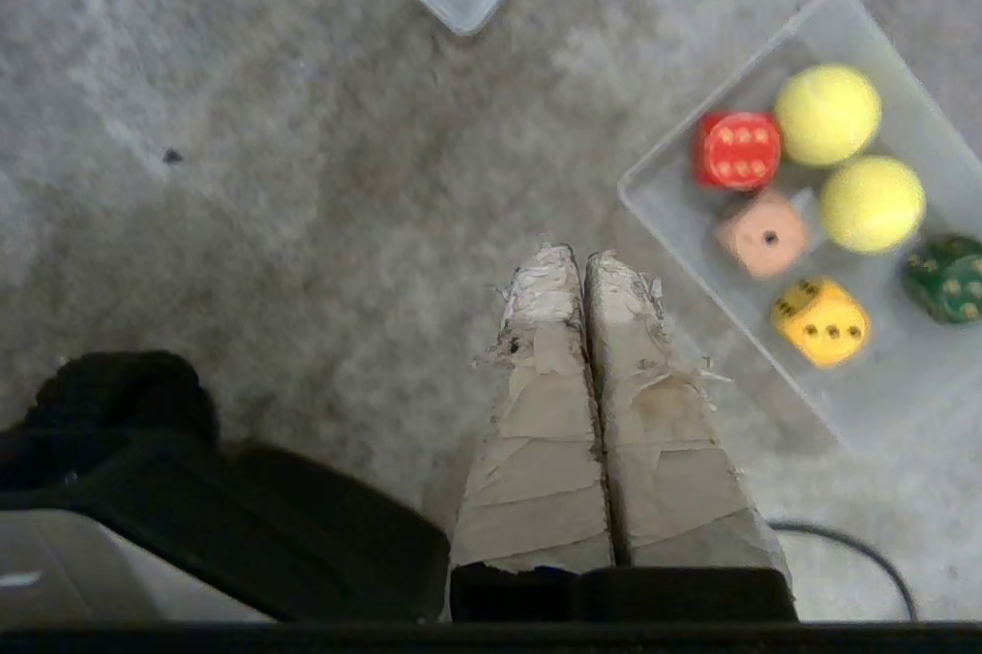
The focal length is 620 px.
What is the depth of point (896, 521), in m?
0.522
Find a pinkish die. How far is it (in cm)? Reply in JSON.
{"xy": [762, 236], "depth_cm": 41.4}
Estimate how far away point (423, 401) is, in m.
0.512
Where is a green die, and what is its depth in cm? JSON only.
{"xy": [954, 277], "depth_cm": 41.6}
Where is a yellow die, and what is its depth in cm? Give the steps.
Position in the image: (821, 322)
Endpoints: (787, 290), (858, 353)
Size in the image = √((858 − 787)² + (353 − 290)²) = 95 px
True size ≈ 6.5 cm
Depth = focal length × true size / size in the image = 620 × 6.5 / 95 = 42.4 cm
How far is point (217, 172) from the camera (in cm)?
47.2
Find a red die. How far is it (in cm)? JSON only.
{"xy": [737, 148], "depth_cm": 40.1}
